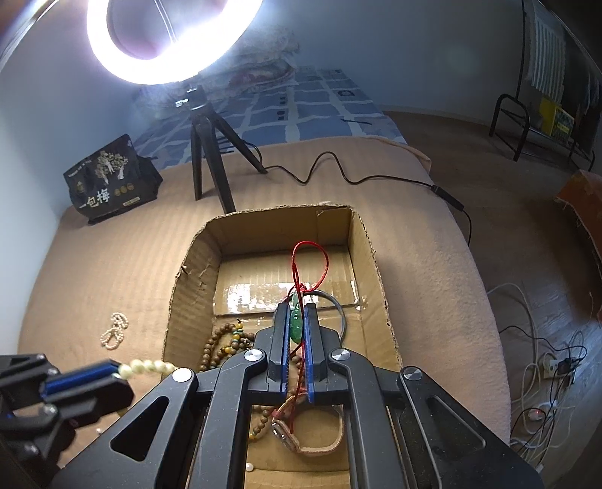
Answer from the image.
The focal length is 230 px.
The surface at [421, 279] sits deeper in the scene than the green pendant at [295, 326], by 12.4 centimetres.
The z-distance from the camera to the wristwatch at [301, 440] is 14.9 centimetres.
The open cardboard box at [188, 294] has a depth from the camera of 20.6 centimetres.
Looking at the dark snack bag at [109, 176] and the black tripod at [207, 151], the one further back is the dark snack bag.
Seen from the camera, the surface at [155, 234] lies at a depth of 33.9 centimetres.
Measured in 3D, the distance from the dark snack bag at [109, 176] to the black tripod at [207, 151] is 27.9 centimetres.
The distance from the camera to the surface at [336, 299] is 22.6 centimetres.
